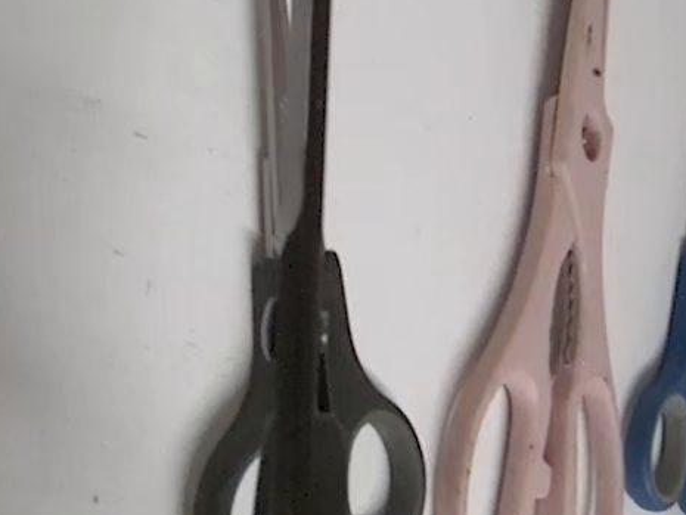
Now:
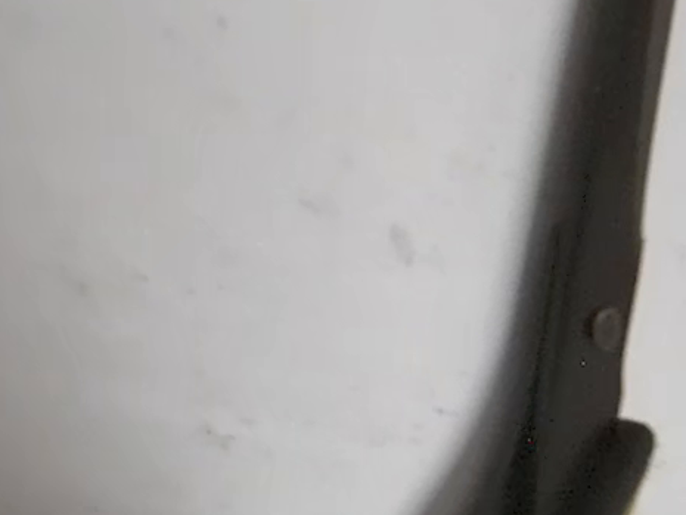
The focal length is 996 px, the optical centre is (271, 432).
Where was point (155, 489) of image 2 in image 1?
out of view
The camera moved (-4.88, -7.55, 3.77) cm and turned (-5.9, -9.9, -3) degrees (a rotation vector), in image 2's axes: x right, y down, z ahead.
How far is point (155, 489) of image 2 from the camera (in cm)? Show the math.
Same point in image 1: out of view, so can't triangulate
Depth ≈ 9.1 cm
